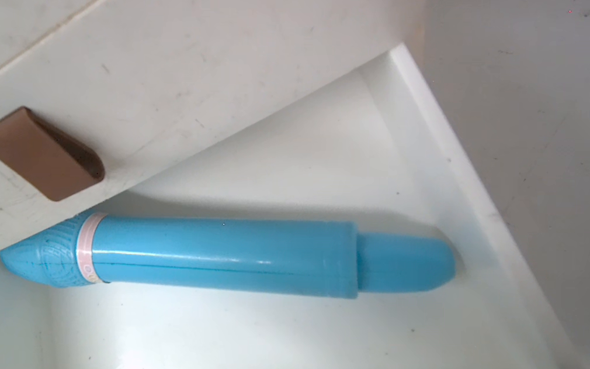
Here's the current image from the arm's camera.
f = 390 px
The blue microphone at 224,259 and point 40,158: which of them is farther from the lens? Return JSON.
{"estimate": "blue microphone at 224,259"}
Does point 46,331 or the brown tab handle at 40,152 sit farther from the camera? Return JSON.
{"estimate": "point 46,331"}
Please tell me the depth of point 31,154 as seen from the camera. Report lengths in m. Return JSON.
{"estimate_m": 0.111}
